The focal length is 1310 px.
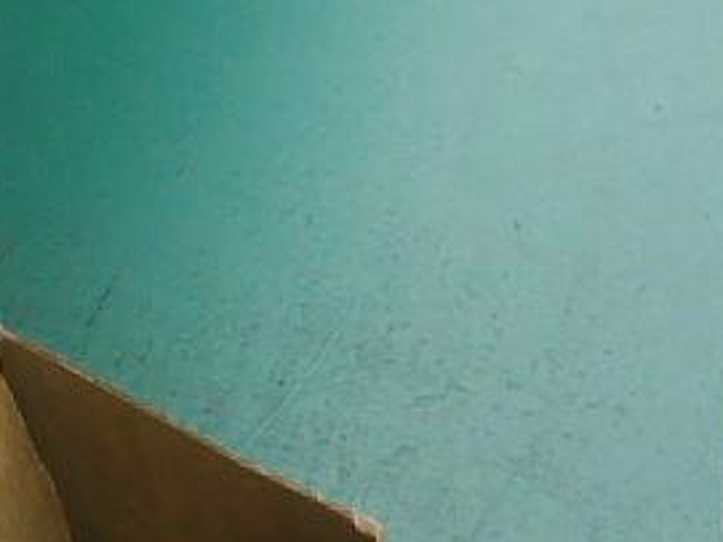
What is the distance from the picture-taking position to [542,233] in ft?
1.781

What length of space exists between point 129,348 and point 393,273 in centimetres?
10.8

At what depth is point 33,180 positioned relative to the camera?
0.549 meters

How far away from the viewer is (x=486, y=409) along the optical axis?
505mm

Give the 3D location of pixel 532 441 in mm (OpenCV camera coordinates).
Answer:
(61, 61, 499)

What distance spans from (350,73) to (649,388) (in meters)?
0.184

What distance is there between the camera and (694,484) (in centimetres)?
49.4

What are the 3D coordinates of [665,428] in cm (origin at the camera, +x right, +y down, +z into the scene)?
(11.0, 5.6, 50.4)

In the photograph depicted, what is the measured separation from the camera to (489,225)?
544 millimetres

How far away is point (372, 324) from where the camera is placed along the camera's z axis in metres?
0.521

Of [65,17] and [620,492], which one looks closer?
[620,492]

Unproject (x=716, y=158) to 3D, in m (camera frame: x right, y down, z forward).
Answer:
(0.148, -0.048, 0.562)

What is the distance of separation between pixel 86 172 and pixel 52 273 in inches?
1.95

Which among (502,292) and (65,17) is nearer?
(502,292)

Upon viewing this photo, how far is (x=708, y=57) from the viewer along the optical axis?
590mm

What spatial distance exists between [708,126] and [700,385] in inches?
4.75

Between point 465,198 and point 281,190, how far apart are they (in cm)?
7.6

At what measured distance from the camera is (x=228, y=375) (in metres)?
0.509

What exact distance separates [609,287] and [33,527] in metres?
0.262

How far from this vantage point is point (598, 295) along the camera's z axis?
52.9cm
